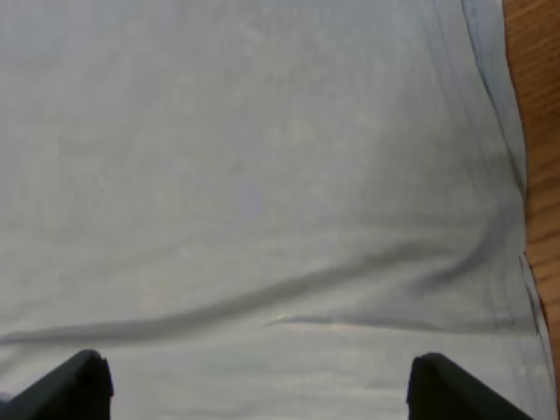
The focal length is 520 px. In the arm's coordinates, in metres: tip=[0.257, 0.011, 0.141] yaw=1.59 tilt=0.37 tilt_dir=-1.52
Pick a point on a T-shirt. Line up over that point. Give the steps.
T-shirt: pixel (140, 139)
Spot straight below the gripper: (386, 133)
Gap right in the image ~ -0.126 m
Gap up in the image ~ -0.021 m
Image right, in the arm's axes = (cos(yaw), sin(yaw)) = (cos(1.59), sin(1.59)) = (-0.019, 1.000)
Image up, in the arm's axes = (-sin(yaw), cos(yaw)) = (-1.000, -0.019)
Move = gap right * image right + gap up * image up = -0.126 * (-0.019, 1.000) + (-0.021) * (-1.000, -0.019) = (0.023, -0.126) m
Target = tip + move = (0.257, 0.011) + (0.023, -0.126) = (0.280, -0.115) m
Length of the move = sqrt(0.023**2 + (-0.126)**2) = 0.128 m
Lined up before moving (within 0.02 m)? 0.128 >= 0.02, so no
